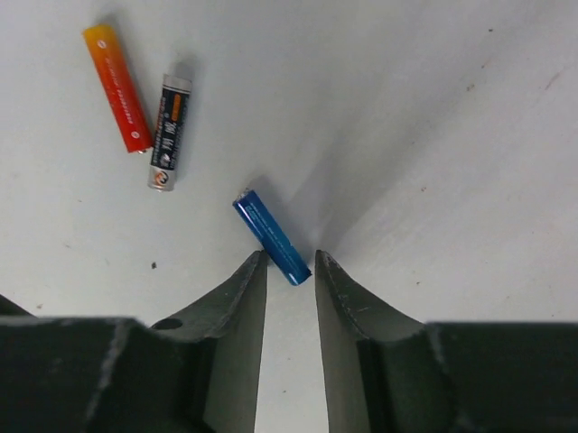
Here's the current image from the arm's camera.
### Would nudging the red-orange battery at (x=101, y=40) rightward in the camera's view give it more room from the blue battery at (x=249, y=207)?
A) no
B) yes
A)

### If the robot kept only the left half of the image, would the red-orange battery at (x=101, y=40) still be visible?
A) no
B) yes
B)

